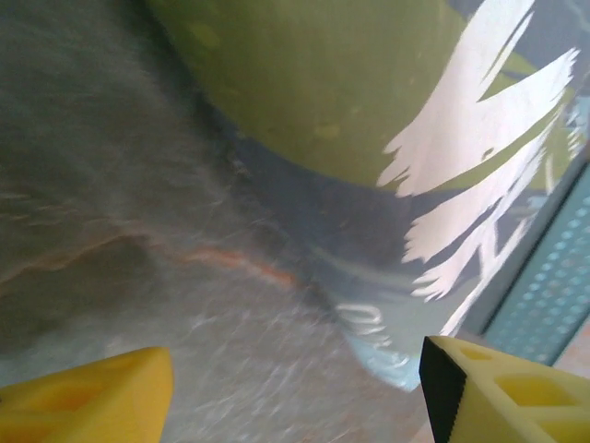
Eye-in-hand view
Input: From the camera's viewpoint, is pixel (x=258, y=269) closer in than pixel (x=159, y=309)?
Output: no
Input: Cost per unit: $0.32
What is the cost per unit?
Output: $0.32
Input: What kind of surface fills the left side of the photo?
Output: It is a dark grey, stone-like surface with a rusty orange streak.
Input: What's the range from the camera to pixel (x=182, y=19), in cm? Just the number.
Output: 6.1
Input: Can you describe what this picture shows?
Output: A close, blurry view past two yellow gripper fingers shows a shiny green and grey package with white streaks lying on a dark stone-like surface, beside a dotted teal strip.
Input: Seen from the camera, which is farther off, pixel (x=549, y=262) or the point at (x=369, y=111)?
Output: pixel (x=549, y=262)
Input: Using depth, how far is pixel (x=182, y=19) from the point at (x=369, y=111), in cm? Just the number.
Output: 3.8
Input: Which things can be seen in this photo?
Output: A shiny green and grey package with white brush-like marks, a teal strip with a dotted pattern, and two yellow gripper fingers.
